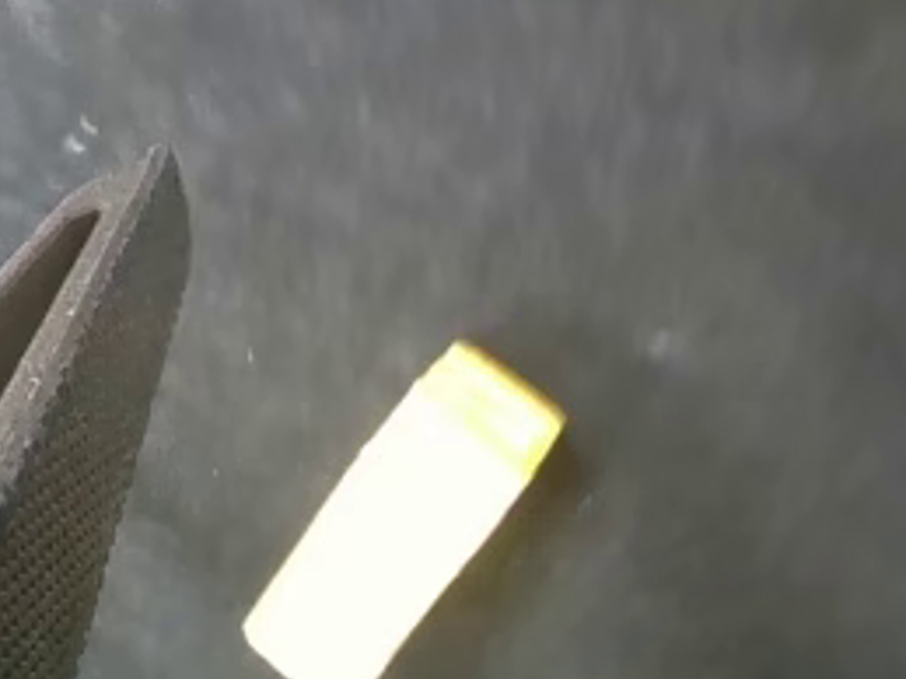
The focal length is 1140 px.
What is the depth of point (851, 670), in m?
0.224
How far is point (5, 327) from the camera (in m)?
0.097
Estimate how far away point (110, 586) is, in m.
0.267
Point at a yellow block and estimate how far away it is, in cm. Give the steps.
Location: (439, 474)
Edge pixels: (284, 675), (512, 378)
Span in the image = sqrt((512 - 284)^2 + (675 - 378)^2) = 374 px
True span: about 7.3 cm
Depth = focal length * true span / span in the image = 1140 * 7.3 / 374 = 22.3 cm
